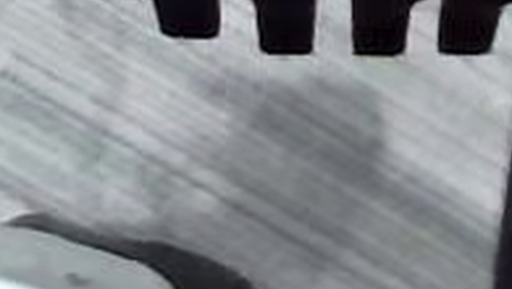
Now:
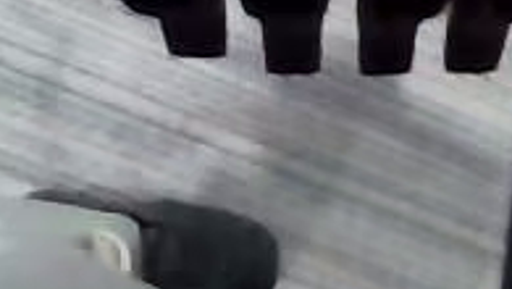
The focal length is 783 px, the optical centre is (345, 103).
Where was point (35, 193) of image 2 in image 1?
[28, 217]
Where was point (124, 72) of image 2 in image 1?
[137, 107]
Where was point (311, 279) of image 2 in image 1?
out of view
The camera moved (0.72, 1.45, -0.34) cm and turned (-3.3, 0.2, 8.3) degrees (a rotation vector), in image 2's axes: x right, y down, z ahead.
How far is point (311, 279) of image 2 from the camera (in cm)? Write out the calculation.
Match in image 1: out of view, so can't triangulate
Depth ≈ 57.2 cm
